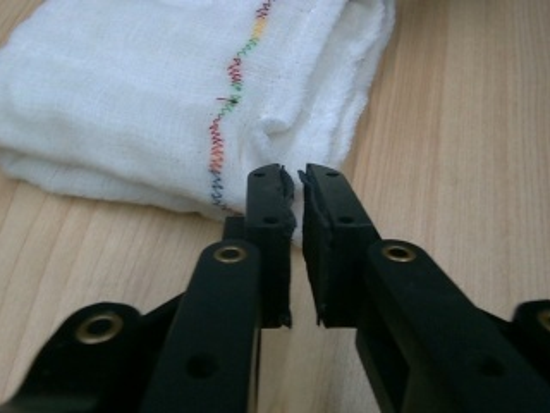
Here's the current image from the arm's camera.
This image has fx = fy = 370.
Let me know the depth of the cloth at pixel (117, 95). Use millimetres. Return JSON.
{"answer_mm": 124}

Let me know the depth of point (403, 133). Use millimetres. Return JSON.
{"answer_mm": 157}

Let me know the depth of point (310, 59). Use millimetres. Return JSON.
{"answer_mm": 135}

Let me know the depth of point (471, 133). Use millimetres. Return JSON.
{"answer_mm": 157}

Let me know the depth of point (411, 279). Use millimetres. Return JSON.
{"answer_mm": 68}

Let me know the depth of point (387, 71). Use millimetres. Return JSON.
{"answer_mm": 172}

